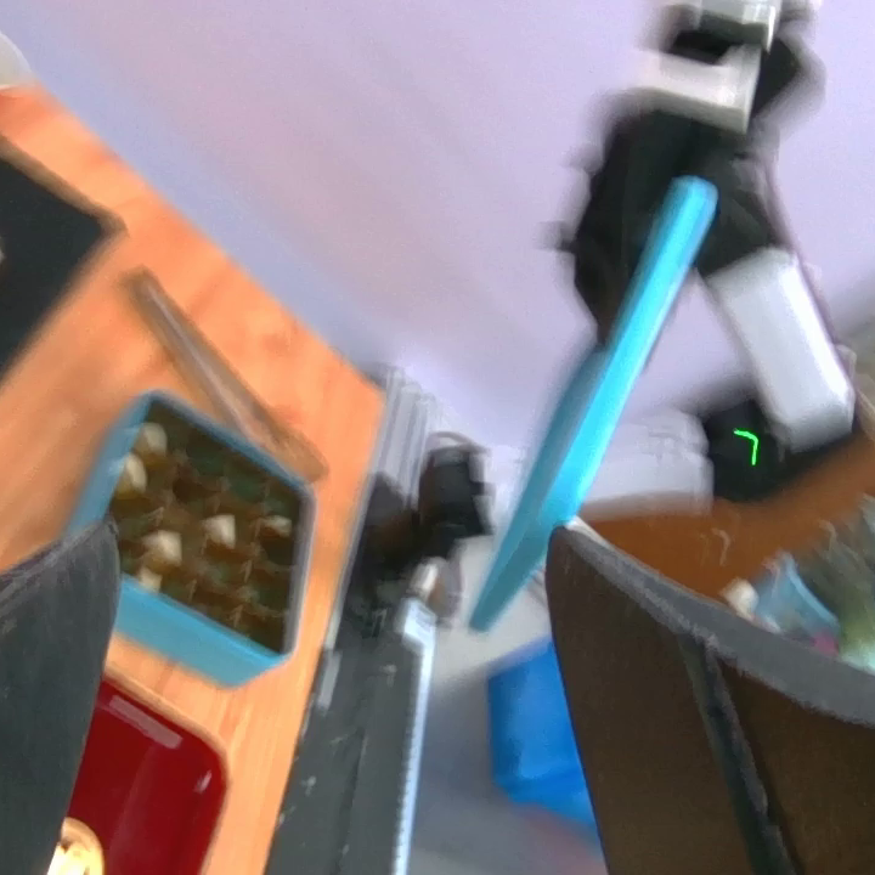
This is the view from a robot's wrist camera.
How far am I from the red tray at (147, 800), measured at the fingertips? (Unit: cm) Return JSON. -> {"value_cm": 44.6}
